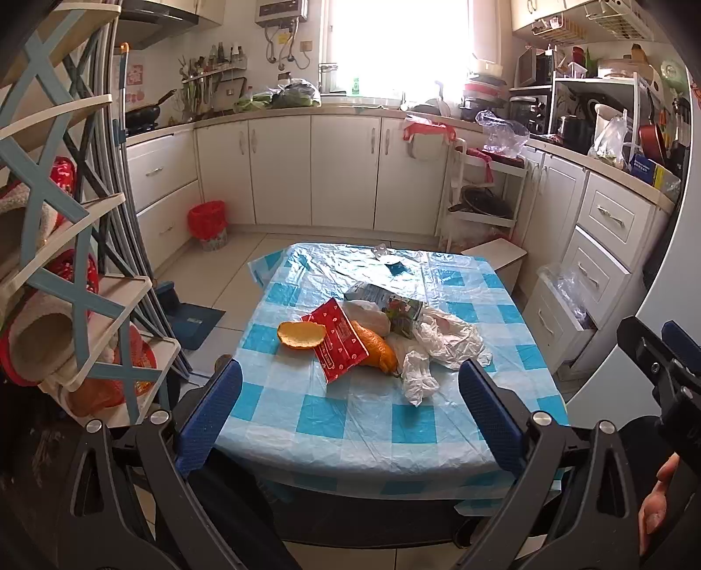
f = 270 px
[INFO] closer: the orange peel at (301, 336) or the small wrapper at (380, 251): the orange peel
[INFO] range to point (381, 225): 1555mm
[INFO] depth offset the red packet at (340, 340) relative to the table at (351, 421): 79mm
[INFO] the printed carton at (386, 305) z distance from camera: 405mm
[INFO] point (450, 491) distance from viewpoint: 273mm
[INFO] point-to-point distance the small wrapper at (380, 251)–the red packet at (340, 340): 312mm
